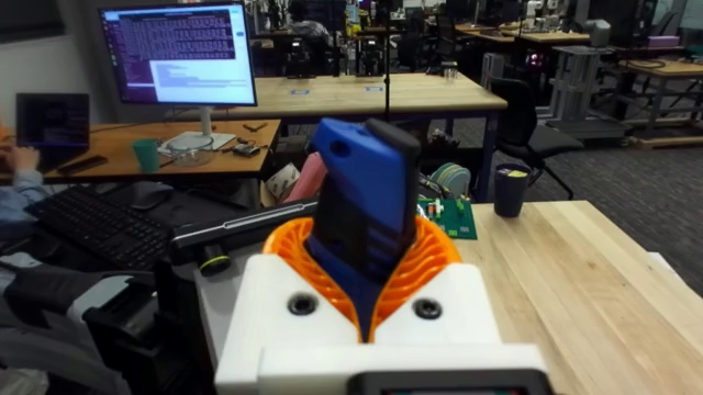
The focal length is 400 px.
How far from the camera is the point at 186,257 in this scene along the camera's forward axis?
0.24 m

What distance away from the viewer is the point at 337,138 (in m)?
0.12

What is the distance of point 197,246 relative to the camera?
0.24 meters

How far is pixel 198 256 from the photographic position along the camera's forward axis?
240mm

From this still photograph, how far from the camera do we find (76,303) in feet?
1.17
